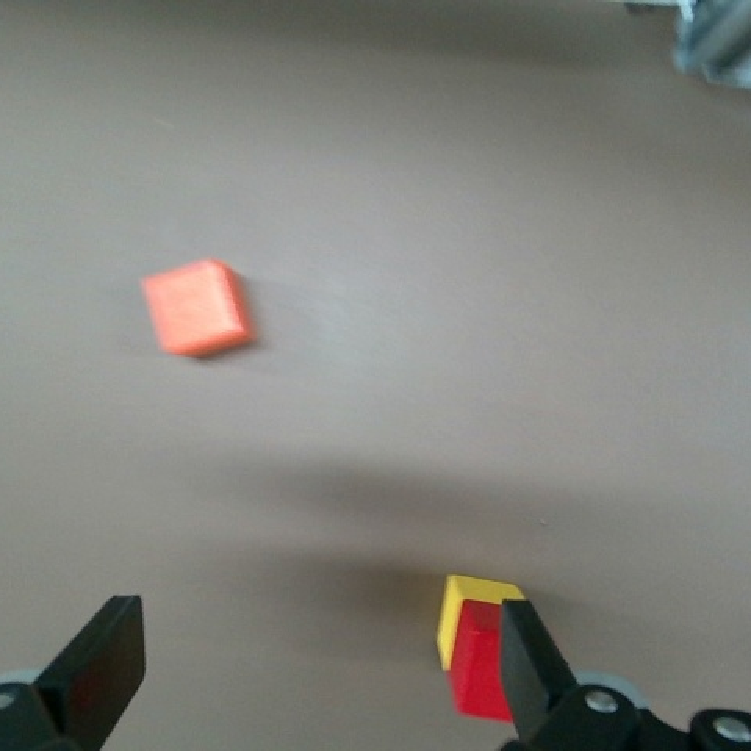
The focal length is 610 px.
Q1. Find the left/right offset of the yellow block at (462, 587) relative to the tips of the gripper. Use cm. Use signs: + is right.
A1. +8.0

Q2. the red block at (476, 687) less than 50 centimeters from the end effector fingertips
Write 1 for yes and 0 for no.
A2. 1

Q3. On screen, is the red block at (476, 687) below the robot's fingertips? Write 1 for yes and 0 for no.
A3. 1

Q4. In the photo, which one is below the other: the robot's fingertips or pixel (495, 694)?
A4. pixel (495, 694)

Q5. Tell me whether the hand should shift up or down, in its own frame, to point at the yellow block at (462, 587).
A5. down

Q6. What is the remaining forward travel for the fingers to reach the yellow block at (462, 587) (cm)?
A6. 24.7

